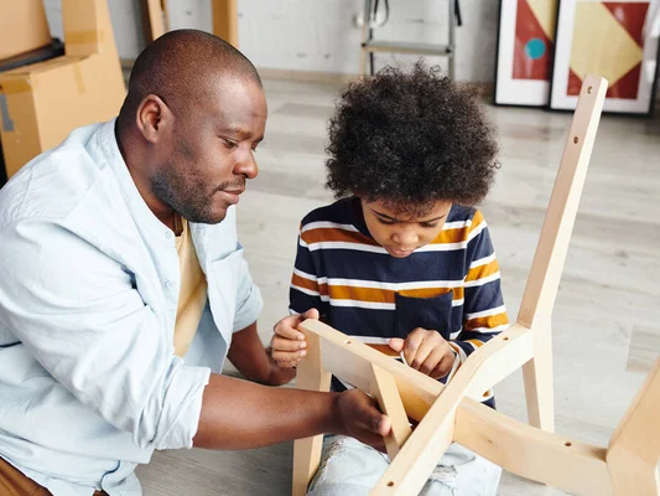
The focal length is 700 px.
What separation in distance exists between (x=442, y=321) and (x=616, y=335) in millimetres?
739

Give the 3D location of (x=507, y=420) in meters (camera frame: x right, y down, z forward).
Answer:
(0.17, 0.17, 0.68)

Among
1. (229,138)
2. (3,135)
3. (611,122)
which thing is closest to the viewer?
(229,138)

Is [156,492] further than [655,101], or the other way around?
[655,101]

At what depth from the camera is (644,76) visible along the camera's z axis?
2.84 metres

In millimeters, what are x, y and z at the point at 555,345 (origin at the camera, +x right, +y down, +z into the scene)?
(500, 216, 1544)

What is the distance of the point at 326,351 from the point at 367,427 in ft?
0.41

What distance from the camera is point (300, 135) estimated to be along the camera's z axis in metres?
2.90

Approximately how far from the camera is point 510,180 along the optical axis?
2.39m

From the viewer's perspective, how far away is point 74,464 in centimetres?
99

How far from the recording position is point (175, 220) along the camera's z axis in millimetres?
1092

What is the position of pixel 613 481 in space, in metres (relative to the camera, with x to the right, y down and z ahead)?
(0.26, 0.21, 0.63)

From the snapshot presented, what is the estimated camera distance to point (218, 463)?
1282mm

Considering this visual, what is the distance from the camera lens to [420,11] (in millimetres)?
3251

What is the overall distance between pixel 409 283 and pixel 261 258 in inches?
39.7

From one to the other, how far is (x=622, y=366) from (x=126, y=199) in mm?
1078

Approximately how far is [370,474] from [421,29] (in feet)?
8.81

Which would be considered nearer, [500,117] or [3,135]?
[3,135]

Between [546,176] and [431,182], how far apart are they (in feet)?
5.47

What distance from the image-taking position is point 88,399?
84 centimetres

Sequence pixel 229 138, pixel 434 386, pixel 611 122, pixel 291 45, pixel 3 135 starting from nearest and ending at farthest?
pixel 434 386, pixel 229 138, pixel 3 135, pixel 611 122, pixel 291 45

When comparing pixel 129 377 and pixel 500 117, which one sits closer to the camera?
pixel 129 377

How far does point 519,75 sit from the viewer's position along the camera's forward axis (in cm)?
305
